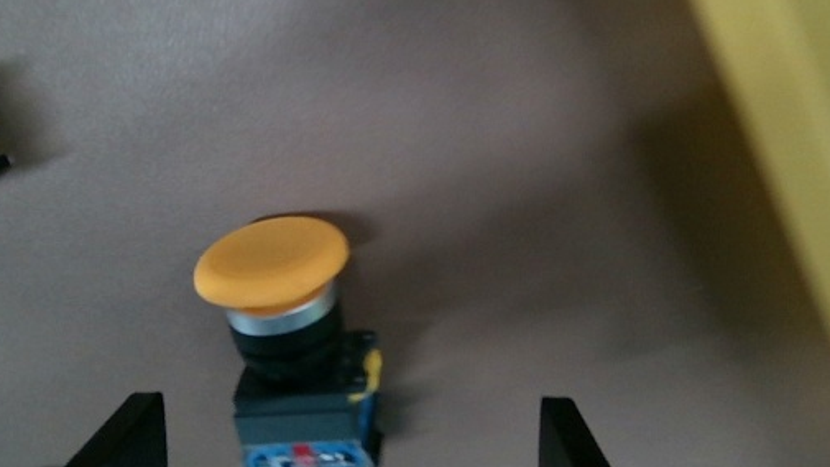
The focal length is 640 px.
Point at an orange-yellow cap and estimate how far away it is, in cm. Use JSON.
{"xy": [272, 267], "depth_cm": 16.0}
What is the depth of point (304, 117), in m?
0.17
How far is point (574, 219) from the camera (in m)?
0.18
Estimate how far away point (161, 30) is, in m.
0.17
